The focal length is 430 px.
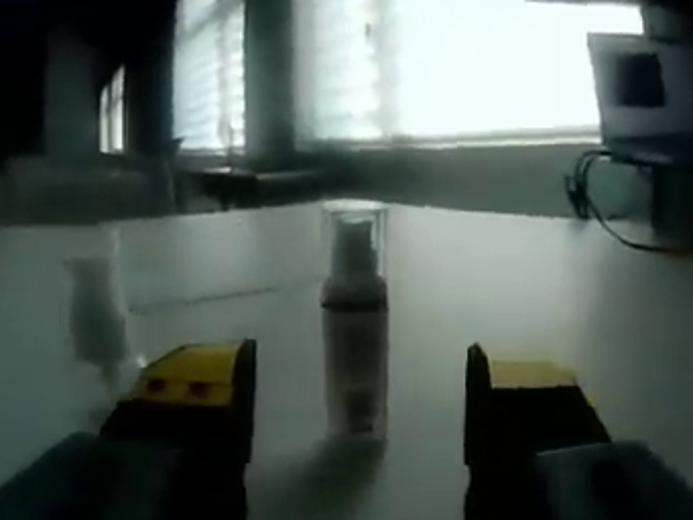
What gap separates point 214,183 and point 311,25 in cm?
97.1

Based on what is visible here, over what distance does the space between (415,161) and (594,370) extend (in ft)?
4.738

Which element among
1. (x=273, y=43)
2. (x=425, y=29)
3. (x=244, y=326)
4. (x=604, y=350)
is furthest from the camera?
(x=273, y=43)

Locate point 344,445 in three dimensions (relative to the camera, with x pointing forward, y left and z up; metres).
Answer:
(0.208, 0.001, -0.097)

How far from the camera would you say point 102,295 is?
136 mm

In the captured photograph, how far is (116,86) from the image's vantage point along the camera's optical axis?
3.856 meters

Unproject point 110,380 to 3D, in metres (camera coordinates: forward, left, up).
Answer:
(0.141, 0.086, -0.050)

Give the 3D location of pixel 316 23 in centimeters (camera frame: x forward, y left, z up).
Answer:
(193.9, 15.4, 118.2)

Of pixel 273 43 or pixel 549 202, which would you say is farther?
pixel 273 43

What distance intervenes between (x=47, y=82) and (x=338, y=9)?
11.639ft

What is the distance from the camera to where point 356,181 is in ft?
6.233

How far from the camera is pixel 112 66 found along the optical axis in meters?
3.841

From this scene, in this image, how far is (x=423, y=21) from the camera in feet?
4.763

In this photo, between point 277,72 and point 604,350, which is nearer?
point 604,350

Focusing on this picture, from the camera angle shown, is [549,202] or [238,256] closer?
[238,256]

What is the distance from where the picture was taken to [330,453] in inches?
7.96

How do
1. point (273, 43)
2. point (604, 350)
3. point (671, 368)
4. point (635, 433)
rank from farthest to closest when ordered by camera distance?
point (273, 43) > point (604, 350) > point (671, 368) > point (635, 433)

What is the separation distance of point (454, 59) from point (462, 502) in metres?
1.514

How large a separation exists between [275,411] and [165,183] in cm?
95.1

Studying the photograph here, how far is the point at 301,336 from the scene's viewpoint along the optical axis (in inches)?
13.67

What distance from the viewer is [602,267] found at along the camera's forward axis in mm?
461

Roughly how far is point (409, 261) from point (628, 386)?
369 mm

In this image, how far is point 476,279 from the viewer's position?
1.558ft
